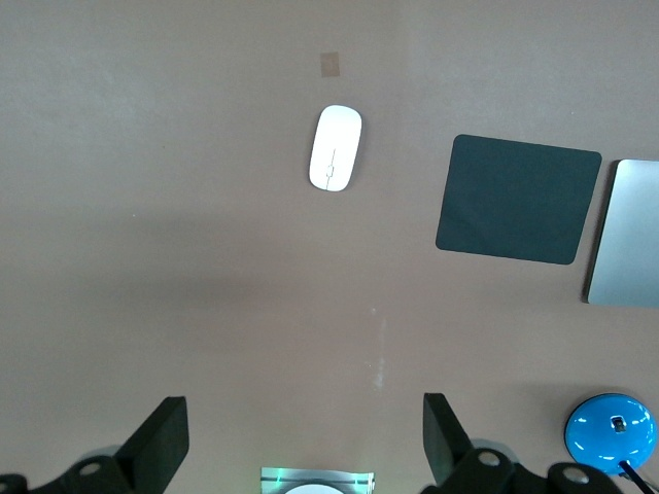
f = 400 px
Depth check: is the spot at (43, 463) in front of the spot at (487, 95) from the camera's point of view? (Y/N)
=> N
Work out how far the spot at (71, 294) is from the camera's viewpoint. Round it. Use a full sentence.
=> The depth of the spot at (71, 294) is 60 cm.
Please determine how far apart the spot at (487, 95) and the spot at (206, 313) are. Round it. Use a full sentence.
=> The actual distance between the spot at (487, 95) and the spot at (206, 313) is close to 51 cm.
